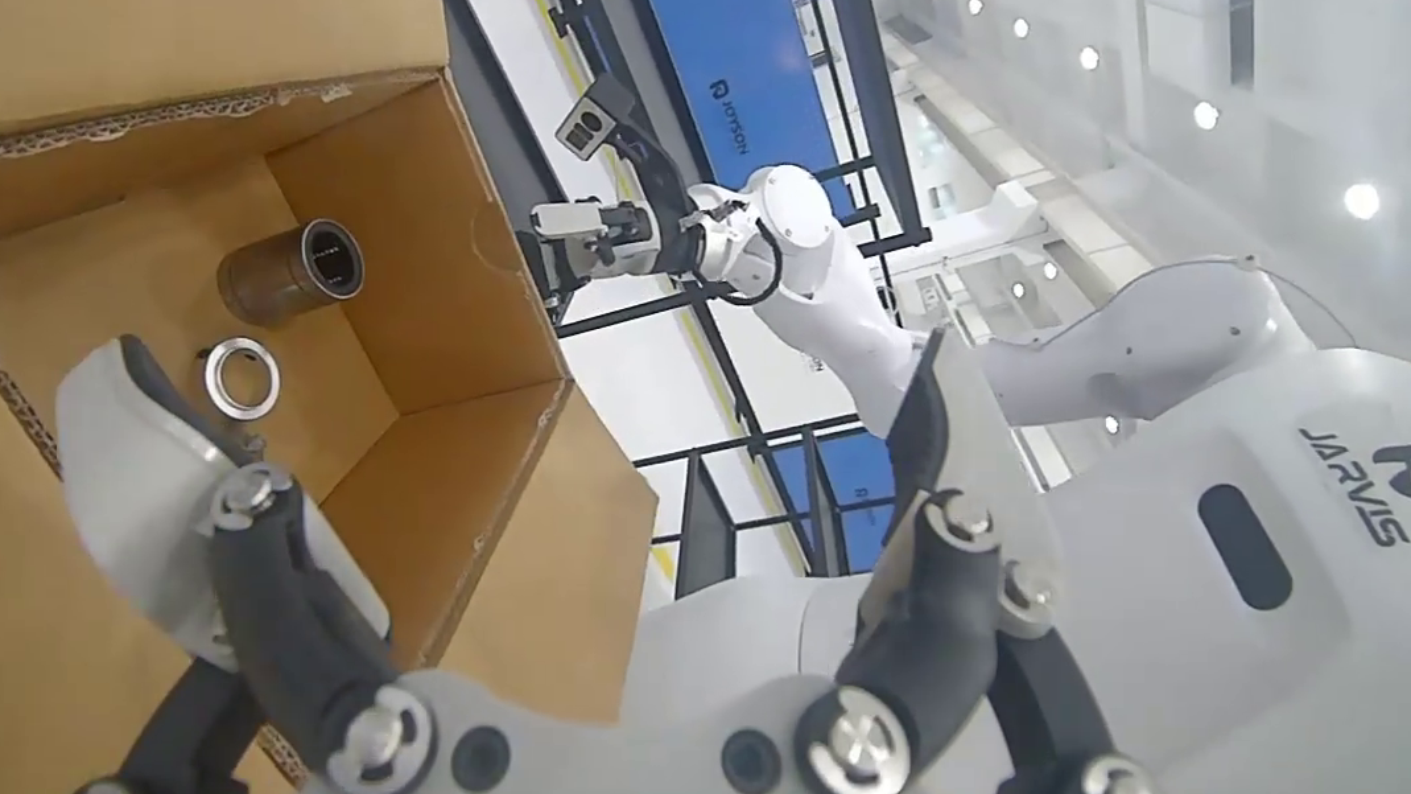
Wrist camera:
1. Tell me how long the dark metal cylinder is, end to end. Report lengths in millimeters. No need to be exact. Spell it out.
eighty-six millimetres
